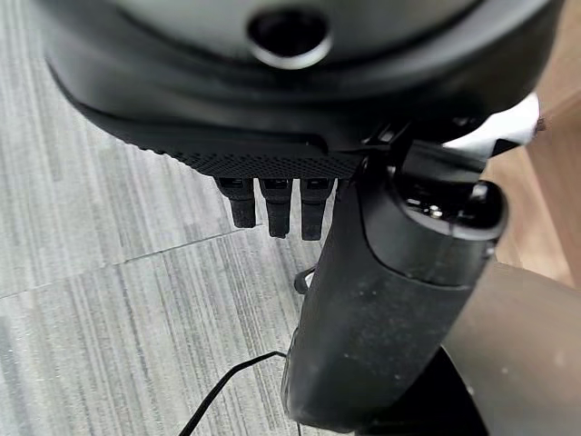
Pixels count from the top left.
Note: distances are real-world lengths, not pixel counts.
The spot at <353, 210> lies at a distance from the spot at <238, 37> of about 0.038 m.
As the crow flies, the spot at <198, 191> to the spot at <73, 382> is 0.478 m.
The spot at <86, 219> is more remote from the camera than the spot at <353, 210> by 0.552 m.
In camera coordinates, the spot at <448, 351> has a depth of 0.068 m.
